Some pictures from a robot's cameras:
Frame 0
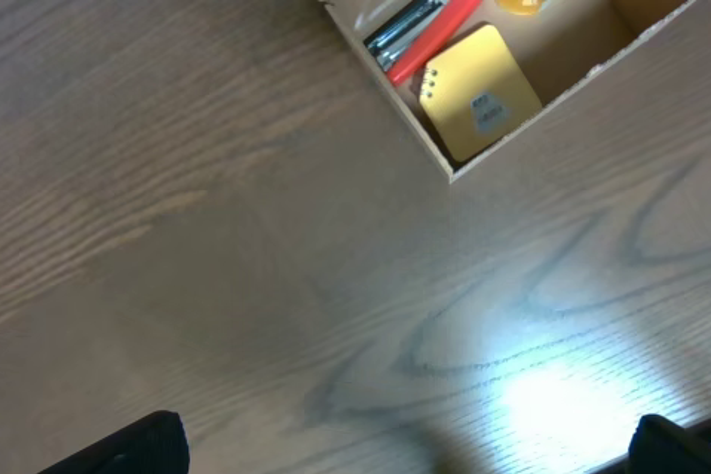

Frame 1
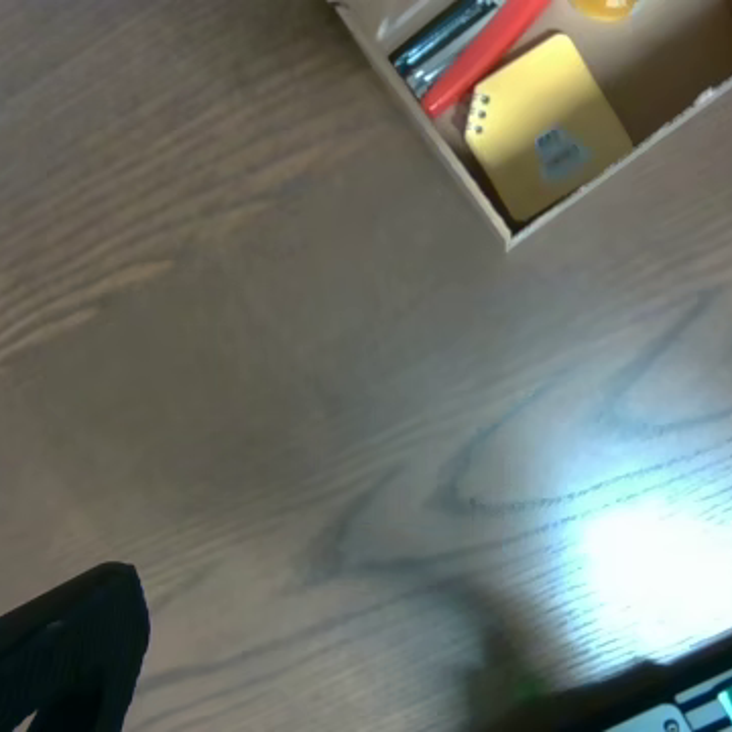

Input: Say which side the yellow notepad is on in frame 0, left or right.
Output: right
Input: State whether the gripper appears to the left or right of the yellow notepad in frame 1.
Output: left
